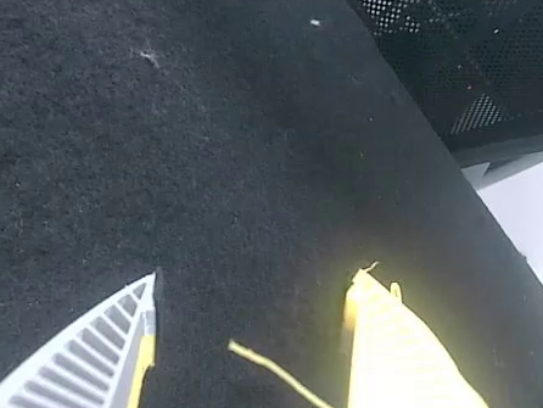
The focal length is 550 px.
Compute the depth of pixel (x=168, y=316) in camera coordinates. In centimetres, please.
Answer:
Around 20.7 cm
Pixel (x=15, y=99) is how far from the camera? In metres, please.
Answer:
Around 0.202 m
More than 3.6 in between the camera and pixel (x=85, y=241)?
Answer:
Yes
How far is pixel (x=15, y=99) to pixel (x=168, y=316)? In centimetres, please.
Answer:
Around 10.0 cm
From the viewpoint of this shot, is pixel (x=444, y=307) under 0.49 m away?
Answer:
Yes
